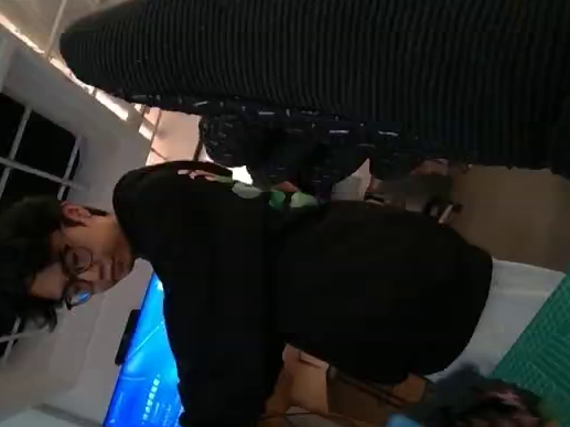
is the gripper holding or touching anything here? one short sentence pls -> I can't see the gripper clearly holding or touching anything in this view.
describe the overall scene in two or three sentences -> The image is rotated sideways and shows an indoor room with a person in glasses and a black top. A lit blue screen is behind them, and dark window-like panes are set in a pale wall. Dark ribbed material fills part of the frame near the camera, and a green textured surface shows in one corner.
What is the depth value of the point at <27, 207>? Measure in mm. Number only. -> 672
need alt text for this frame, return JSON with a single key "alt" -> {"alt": "Sideways indoor view of a person with dark hair and glasses in a black top, with a bright blue screen behind them and dark ribbed material close to the camera."}
